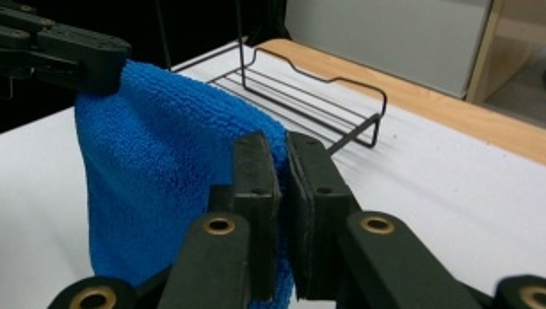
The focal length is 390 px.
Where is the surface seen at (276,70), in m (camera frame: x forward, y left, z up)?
(0.559, -0.004, 0.123)

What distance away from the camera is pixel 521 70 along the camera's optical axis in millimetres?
1771

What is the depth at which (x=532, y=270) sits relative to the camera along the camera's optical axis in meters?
0.293

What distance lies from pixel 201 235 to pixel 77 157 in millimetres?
400

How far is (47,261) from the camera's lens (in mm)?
303

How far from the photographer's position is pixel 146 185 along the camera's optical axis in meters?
0.159

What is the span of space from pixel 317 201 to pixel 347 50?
68.71 inches

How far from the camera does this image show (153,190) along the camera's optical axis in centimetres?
15.8

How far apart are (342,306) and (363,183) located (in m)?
0.300

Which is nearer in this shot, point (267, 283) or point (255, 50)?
point (267, 283)

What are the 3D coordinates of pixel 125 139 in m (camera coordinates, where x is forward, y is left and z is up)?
(0.167, 0.066, 0.007)

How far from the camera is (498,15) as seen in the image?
1290 mm

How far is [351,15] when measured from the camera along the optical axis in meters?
1.627

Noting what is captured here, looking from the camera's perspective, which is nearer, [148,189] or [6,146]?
[148,189]

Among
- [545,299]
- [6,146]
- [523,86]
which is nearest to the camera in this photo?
[545,299]

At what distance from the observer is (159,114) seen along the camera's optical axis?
0.514 feet

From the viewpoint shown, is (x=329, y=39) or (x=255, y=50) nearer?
(x=255, y=50)

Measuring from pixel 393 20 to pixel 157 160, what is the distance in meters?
1.539

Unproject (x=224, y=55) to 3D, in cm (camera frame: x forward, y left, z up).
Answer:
(60.3, 7.7, 15.7)

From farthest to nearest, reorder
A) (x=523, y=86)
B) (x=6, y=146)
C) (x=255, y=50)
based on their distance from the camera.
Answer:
(x=523, y=86) → (x=255, y=50) → (x=6, y=146)

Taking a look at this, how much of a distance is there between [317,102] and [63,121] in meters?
0.321

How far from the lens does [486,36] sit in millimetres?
1331

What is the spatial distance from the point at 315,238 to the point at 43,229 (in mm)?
335
